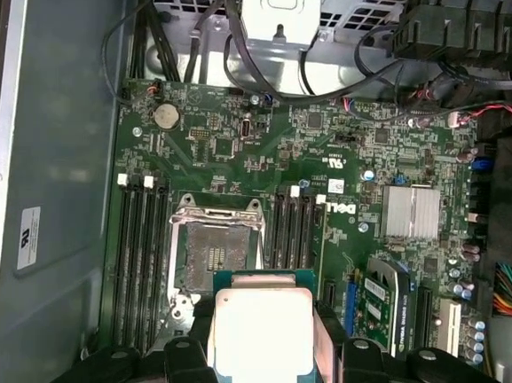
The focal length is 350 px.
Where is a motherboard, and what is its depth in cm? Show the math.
Location: (232, 179)
Edge pixels: (110, 212), (466, 241)
Apparent span = √((466 − 110)² + (241 − 212)²) = 357 px
Physical span ≈ 30.2 cm
Distance from the camera = focal length × physical span ÷ apparent span = 350 × 30.2 ÷ 357 = 29.6 cm
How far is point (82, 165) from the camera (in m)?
0.23
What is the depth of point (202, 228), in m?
0.29
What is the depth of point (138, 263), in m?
0.29
